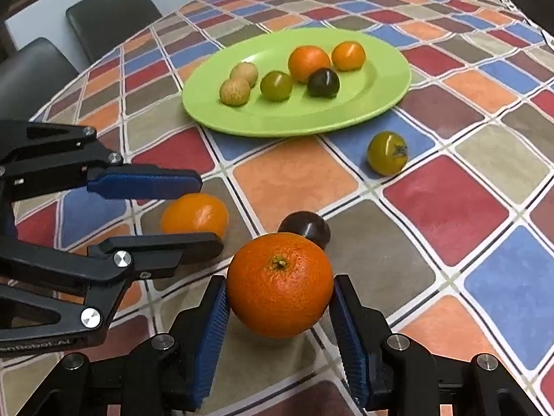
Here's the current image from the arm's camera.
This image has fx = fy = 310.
### Going by the picture, should the green plate at (368, 91) be shifted left or right to make it less off-centre?
left

### If this photo were cut into a left photo and a right photo, which one, right or left, would the small greenish tomato at (388, 155) mostly be missing from?
left

